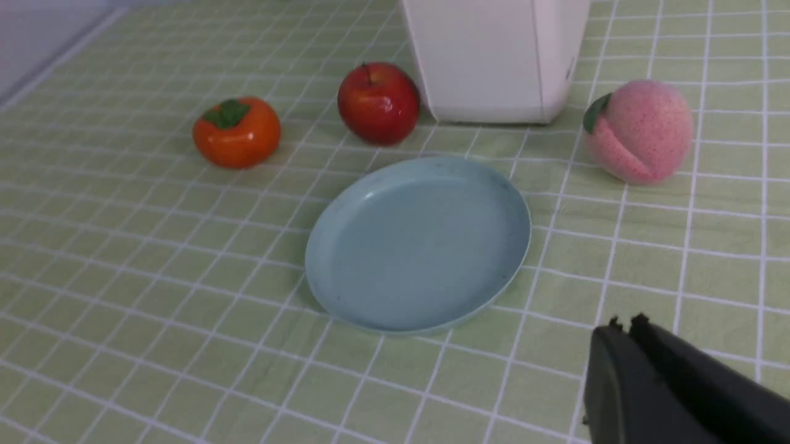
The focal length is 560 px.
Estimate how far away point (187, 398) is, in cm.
42.6
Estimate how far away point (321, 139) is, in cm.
60.6
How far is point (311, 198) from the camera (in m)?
0.545
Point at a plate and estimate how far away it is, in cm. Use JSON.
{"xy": [419, 246], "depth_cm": 46.2}
